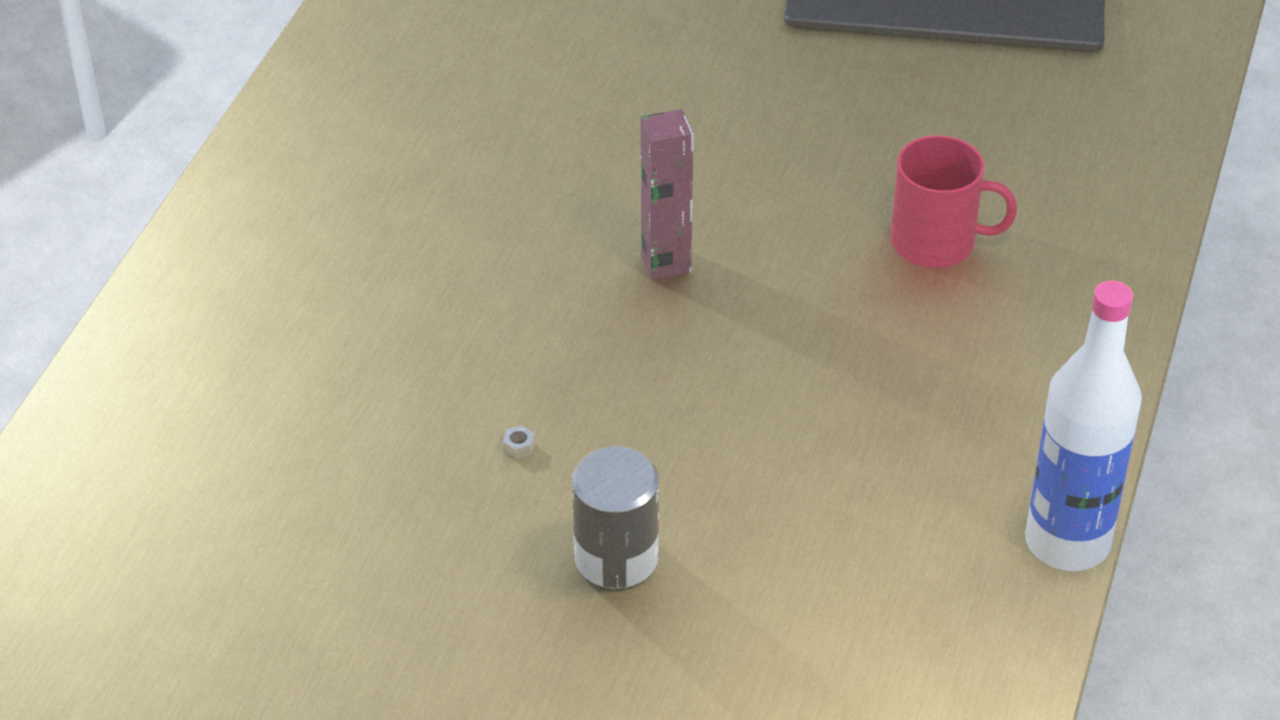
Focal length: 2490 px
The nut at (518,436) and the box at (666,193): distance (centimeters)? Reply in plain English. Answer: Estimated: 28 cm.
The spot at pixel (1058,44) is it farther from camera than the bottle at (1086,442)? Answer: yes
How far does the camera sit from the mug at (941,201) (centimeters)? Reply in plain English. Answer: 238 cm or so.
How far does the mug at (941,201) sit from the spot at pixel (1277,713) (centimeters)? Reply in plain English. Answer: Roughly 93 cm.
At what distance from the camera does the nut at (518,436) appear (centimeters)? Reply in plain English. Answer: About 228 cm.
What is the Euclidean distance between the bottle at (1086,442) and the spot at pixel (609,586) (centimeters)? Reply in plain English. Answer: I get 43 cm.
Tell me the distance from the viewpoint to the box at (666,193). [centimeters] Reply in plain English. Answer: It's 235 cm away.
